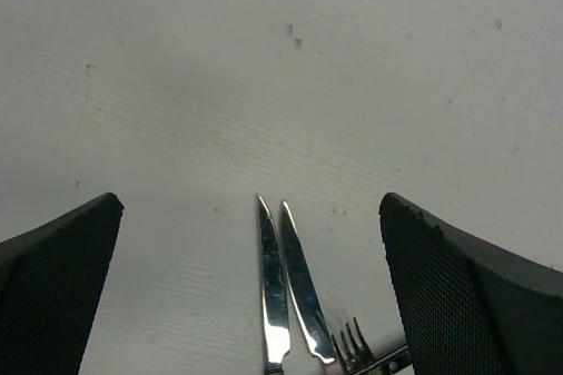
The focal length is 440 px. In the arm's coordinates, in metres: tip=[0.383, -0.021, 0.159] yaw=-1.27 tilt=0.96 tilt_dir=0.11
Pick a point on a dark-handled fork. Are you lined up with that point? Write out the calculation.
Dark-handled fork: pixel (356, 356)
Where the gripper would land if it went straight down: (196, 208)
Error right in the image ≈ 0.117 m
Error up in the image ≈ -0.110 m
Image right, in the arm's axes = (cos(yaw), sin(yaw)) = (cos(-1.27), sin(-1.27)) = (0.296, -0.955)
Image up, in the arm's axes = (-sin(yaw), cos(yaw)) = (0.955, 0.296)
Move = error right · image right + error up · image up = 0.117 · (0.296, -0.955) + (-0.110) · (0.955, 0.296) = (-0.070, -0.144) m
Goal = tip + move = (0.383, -0.021) + (-0.070, -0.144) = (0.313, -0.165) m
Distance to move = √((-0.070)² + (-0.144)²) = 0.160 m
Lined up (within 0.02 m)? 0.160 ≥ 0.02, so no
